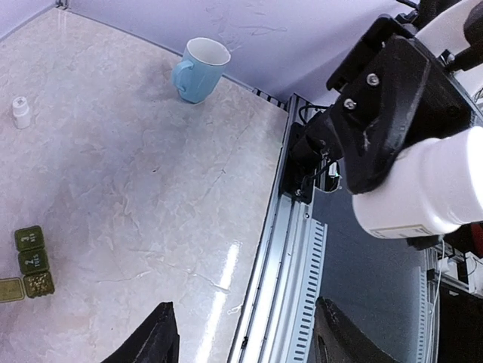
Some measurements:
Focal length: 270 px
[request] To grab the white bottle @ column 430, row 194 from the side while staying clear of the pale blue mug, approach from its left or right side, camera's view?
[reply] right
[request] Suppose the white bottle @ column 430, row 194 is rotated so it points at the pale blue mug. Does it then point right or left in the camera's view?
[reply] left
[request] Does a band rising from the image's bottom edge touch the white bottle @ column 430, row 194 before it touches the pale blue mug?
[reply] yes
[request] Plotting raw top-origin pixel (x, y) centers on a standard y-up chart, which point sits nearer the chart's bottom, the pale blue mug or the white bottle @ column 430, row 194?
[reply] the pale blue mug
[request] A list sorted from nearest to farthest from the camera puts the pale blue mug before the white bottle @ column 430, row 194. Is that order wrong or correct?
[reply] wrong
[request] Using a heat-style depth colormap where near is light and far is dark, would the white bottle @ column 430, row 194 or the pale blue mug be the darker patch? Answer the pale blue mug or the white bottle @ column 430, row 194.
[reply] the pale blue mug
